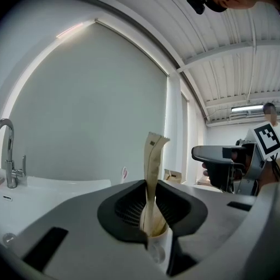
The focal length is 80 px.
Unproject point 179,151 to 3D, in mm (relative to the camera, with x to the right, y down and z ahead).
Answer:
(574, 165, 1107)

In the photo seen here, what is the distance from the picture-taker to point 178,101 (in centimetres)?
122.7

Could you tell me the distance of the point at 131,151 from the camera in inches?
32.63

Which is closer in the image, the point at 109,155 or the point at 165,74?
the point at 109,155

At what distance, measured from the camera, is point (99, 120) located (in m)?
0.641

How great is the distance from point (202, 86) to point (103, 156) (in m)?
2.768

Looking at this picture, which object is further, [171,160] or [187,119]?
[187,119]

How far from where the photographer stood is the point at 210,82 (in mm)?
1443

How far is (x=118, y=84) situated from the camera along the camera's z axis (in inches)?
29.53

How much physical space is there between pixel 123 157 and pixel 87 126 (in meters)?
0.404

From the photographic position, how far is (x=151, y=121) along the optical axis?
40.45 inches

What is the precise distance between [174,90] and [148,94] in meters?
0.607

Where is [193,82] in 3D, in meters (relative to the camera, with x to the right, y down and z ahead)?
(1.231, -1.385, 1.463)

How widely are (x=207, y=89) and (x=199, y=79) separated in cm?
52.1

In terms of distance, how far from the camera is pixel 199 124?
2.245 meters

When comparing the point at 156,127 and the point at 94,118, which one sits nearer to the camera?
the point at 94,118

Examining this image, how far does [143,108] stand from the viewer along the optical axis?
0.955 meters
